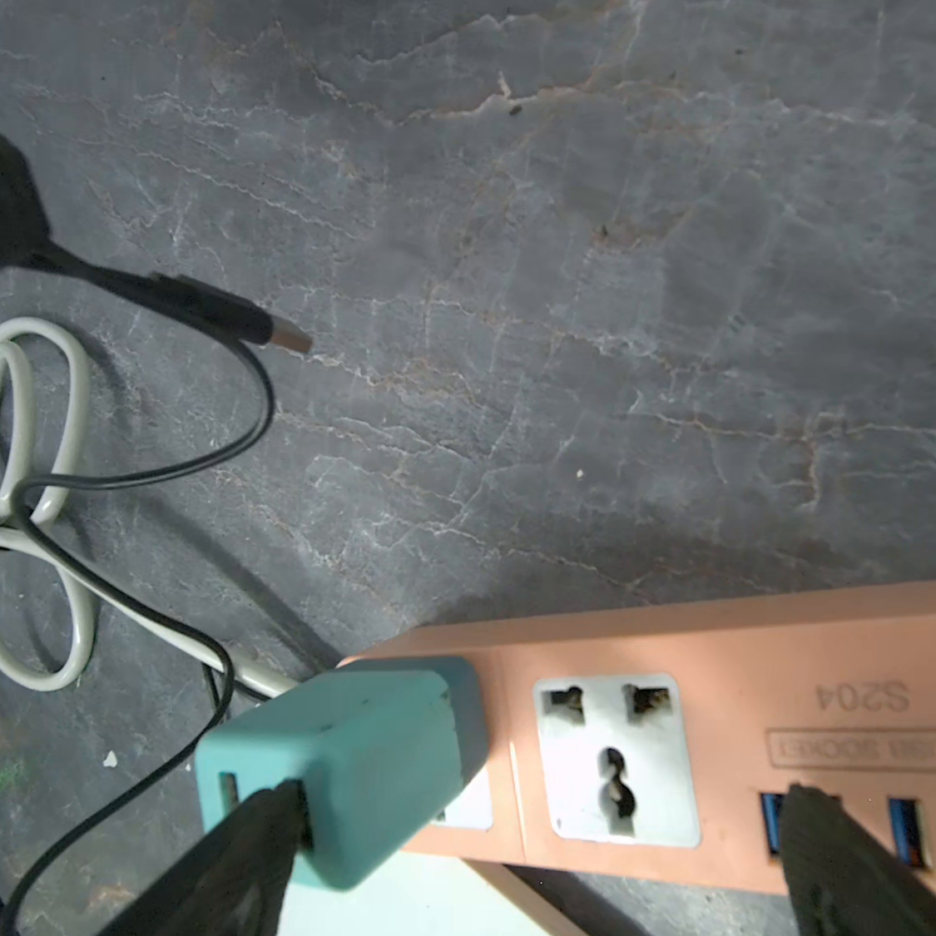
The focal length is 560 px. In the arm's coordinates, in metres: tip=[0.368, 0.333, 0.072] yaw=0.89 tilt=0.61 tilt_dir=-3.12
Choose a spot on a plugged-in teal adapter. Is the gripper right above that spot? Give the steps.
Plugged-in teal adapter: pixel (354, 761)
Going straight down, the gripper lands at: (602, 742)
Error right in the picture: about -0.032 m
Error up in the picture: about 0.008 m (measured parallel to the ground, though from here the point appears below the landing spot)
Picture right, in the arm's axes = (cos(yaw), sin(yaw)) = (cos(0.89), sin(0.89)) = (0.629, 0.777)
Picture up, in the arm's axes = (-sin(yaw), cos(yaw)) = (-0.777, 0.629)
Move = error right * picture right + error up * picture up = -0.032 * (0.629, 0.777) + 0.008 * (-0.777, 0.629) = (-0.026, -0.020) m
Target = tip + move = (0.368, 0.333) + (-0.026, -0.020) = (0.342, 0.313) m
Distance to move = sqrt((-0.026)^2 + (-0.020)^2) = 0.033 m
Lined up (within 0.02 m)? 0.033 >= 0.02, so no
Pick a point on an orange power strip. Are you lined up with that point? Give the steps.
Orange power strip: pixel (837, 685)
Going straight down, the gripper lands at: (602, 742)
Error right in the picture: about 0.045 m
Error up in the picture: about 0.019 m
Picture right, in the arm's axes = (cos(yaw), sin(yaw)) = (cos(0.89), sin(0.89)) = (0.629, 0.777)
Picture up, in the arm's axes = (-sin(yaw), cos(yaw)) = (-0.777, 0.629)
Move = error right * picture right + error up * picture up = 0.045 * (0.629, 0.777) + 0.019 * (-0.777, 0.629) = (0.014, 0.047) m
Target = tip + move = (0.368, 0.333) + (0.014, 0.047) = (0.382, 0.380) m
Distance to move = sqrt(0.014^2 + 0.047^2) = 0.049 m
Lined up (within 0.02 m)? 0.049 >= 0.02, so no
